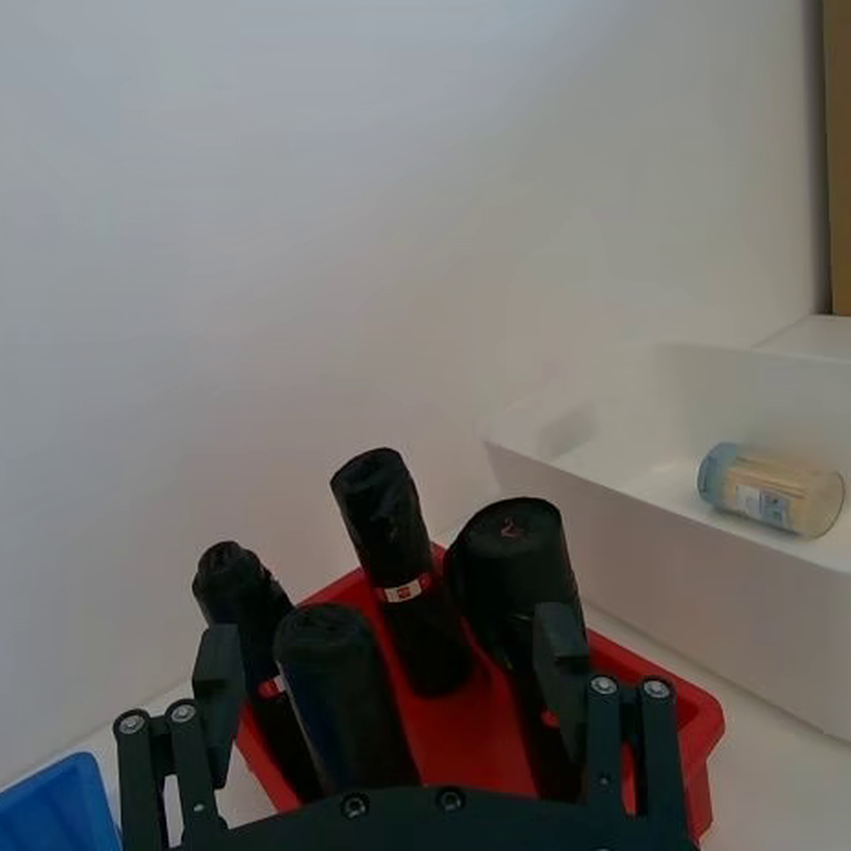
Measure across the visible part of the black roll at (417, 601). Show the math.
True span ≈ 15.7 cm
Opposite edges: (360, 454), (451, 688)
Apparent span = √((451 - 360)² + (688 - 454)²) = 251 px
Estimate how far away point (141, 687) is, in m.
0.528
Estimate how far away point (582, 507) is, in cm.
44.2
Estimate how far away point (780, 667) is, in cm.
35.6
